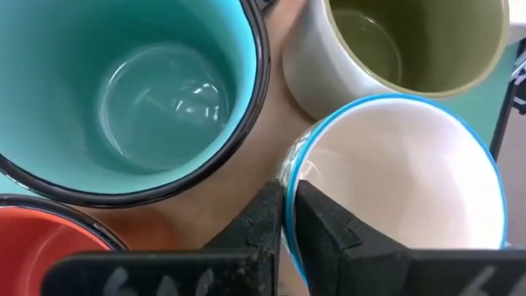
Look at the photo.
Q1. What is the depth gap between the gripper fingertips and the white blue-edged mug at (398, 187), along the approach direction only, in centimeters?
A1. 2.9 cm

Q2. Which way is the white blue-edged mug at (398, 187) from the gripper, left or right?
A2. Right

